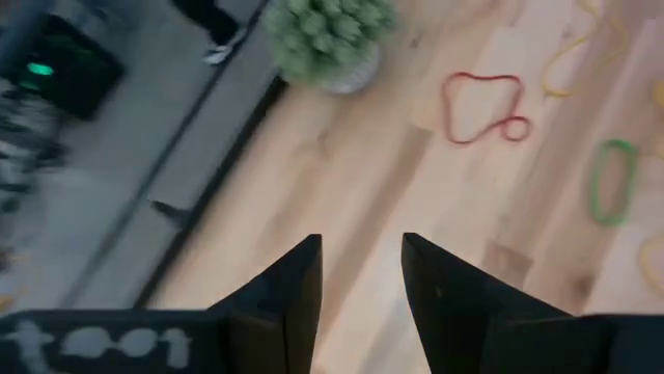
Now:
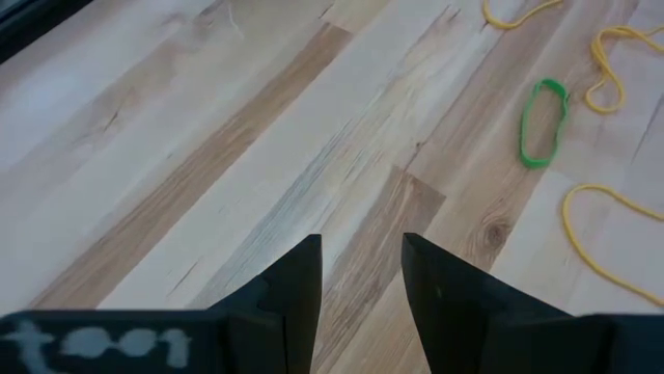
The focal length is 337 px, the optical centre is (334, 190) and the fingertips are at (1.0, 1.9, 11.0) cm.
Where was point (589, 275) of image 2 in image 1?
out of view
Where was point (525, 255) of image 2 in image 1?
[611, 302]
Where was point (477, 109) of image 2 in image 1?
[550, 178]
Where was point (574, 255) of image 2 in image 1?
[658, 297]
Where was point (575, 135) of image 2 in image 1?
[647, 187]
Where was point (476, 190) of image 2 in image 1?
[559, 251]
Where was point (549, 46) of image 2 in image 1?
[611, 102]
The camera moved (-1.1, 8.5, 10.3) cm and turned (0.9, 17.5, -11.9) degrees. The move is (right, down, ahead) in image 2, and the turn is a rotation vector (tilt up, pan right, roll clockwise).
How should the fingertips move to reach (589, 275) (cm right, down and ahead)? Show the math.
In image 1: out of view, so can't triangulate
Depth by eye: about 19.6 cm
Right of the camera: about 15.1 cm
Down from the camera: about 5.0 cm
Offset = (right, down, depth) - fingertips = (15.1, 5.0, 19.6) - (1.0, 1.9, 11.0) = (14.1, 3.1, 8.6) cm
Would the fingertips close on that exact spot? no
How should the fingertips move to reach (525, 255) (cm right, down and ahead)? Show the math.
In image 1: (611, 302)
Lens distortion: small
Without the rotation = (611, 302) rotated by (-0.9, -17.5, 11.9) degrees = (448, 326)
Parallax in x = 448 - 525 = -77 px
Pixels from centre = 448 - 334 = 114 px
Depth = (focal length * move right - pixels from centre * move ahead) / parallax = (337 * (-1.1) - 114 * 10.3) / (-77) = (-370.7 - 1174.2) / (-77) = -1544.9 / (-77) = 20.1 cm
Right of the camera: about 11.6 cm
Down from the camera: about 3.9 cm
Offset = (right, down, depth) - fingertips = (11.6, 3.9, 20.1) - (1.0, 1.9, 11.0) = (10.6, 2.0, 9.1) cm
Would the fingertips close on that exact spot? no
